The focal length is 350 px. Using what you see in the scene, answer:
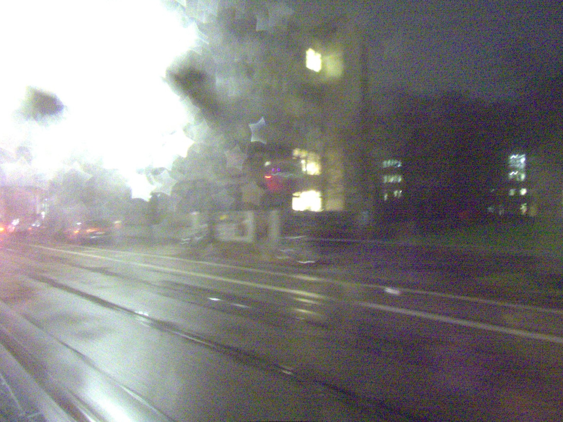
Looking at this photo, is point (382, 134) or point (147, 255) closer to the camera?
point (147, 255)

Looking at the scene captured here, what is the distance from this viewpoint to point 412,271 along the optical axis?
9539 mm

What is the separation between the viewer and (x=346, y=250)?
14.6 m

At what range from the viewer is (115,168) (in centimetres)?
5139

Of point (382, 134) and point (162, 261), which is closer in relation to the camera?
point (162, 261)

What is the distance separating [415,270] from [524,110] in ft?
14.9

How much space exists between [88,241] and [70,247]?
1224 millimetres

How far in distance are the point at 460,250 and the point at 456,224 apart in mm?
21807

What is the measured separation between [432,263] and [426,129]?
7423mm

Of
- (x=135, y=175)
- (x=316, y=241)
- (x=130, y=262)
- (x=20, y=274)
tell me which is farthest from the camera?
(x=135, y=175)

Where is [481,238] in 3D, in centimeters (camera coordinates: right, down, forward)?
(1012, 135, 1769)

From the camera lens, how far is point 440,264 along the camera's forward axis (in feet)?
34.0

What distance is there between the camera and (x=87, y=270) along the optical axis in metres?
10.2

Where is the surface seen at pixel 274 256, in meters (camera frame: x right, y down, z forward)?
(-0.25, 1.59, 12.69)

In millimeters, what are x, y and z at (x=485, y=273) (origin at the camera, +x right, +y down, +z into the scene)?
(5004, 1479, 8561)

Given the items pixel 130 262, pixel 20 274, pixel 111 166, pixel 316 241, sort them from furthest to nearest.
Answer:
pixel 111 166 → pixel 316 241 → pixel 130 262 → pixel 20 274

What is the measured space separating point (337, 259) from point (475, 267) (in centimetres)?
425

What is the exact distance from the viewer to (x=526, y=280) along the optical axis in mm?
7577

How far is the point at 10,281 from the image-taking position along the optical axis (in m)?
8.54

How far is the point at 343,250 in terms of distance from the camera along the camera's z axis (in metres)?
14.5

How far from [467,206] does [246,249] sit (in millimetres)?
39345

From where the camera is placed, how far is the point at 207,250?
13.9 meters

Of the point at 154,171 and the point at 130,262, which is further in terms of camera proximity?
the point at 154,171
